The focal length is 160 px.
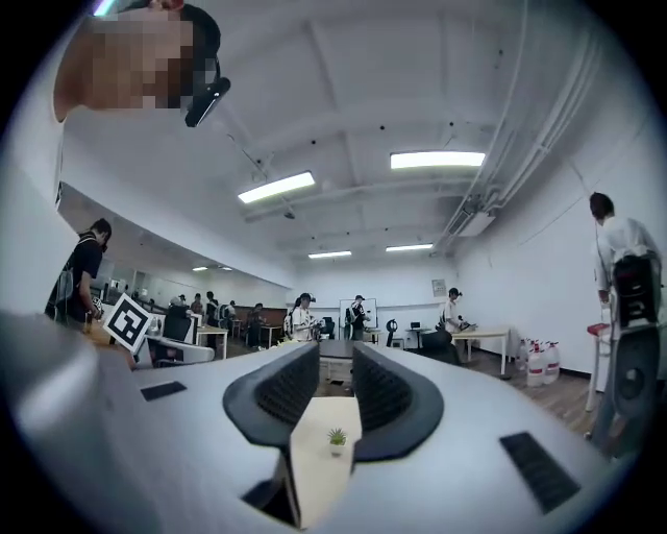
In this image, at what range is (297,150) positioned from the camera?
2269mm

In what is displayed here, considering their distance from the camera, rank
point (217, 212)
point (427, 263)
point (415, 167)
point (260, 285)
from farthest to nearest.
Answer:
point (260, 285) → point (427, 263) → point (217, 212) → point (415, 167)

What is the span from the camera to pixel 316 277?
5784mm

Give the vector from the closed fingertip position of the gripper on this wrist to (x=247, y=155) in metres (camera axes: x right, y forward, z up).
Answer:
(-1.108, 1.482, 1.439)

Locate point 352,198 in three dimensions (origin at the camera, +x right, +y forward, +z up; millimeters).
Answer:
(341, 3031, 1362)

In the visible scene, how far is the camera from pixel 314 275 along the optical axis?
5.83 meters

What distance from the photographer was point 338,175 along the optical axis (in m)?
2.77

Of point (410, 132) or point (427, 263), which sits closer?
point (410, 132)

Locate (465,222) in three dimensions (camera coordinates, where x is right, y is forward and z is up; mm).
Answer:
(2790, 2765, 931)

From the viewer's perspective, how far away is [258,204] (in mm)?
3435

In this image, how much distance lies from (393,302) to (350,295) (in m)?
1.44

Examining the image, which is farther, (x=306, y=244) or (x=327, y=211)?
(x=306, y=244)

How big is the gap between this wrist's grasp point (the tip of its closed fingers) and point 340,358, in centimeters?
183.9

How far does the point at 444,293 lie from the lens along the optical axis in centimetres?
449.7

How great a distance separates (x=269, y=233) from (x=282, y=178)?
3005 millimetres

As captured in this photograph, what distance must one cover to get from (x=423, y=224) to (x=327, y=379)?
4315 mm

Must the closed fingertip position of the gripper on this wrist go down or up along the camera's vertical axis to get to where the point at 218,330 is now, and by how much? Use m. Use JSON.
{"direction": "down", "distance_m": 1.412}

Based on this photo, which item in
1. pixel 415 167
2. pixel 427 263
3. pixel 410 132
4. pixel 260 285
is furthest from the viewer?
pixel 260 285

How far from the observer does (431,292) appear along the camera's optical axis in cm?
460.6

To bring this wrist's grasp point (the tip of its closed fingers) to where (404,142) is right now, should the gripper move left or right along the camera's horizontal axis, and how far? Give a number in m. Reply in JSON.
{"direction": "right", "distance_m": 1.121}

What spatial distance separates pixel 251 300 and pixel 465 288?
768.4 centimetres

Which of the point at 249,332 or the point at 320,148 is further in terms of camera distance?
the point at 249,332

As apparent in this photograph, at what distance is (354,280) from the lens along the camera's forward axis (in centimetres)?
538.7

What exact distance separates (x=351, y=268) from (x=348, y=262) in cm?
26.4

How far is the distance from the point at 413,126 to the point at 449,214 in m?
2.46

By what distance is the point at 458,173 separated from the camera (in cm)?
230.0

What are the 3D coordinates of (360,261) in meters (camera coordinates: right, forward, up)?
(0.856, 5.521, 0.161)
